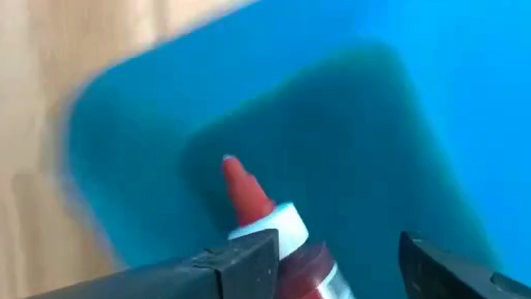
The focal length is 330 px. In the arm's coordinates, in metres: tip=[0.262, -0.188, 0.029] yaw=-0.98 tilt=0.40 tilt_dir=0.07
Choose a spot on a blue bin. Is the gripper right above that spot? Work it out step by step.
Blue bin: pixel (398, 108)
Going straight down, the gripper lands at: (320, 227)
Error right in the picture ~ 0.034 m
Error up in the picture ~ 0.052 m
Picture right, in the arm's axes = (cos(yaw), sin(yaw)) = (cos(-0.98), sin(-0.98)) = (0.557, -0.830)
Picture up, in the arm's axes = (-sin(yaw), cos(yaw)) = (0.830, 0.557)
Move = error right * picture right + error up * picture up = 0.034 * (0.557, -0.830) + 0.052 * (0.830, 0.557) = (0.062, 0.001) m
Goal = tip + move = (0.262, -0.188) + (0.062, 0.001) = (0.324, -0.187) m
Distance to move = sqrt(0.062**2 + 0.001**2) = 0.062 m
Lined up (within 0.02 m)? 0.062 >= 0.02, so no
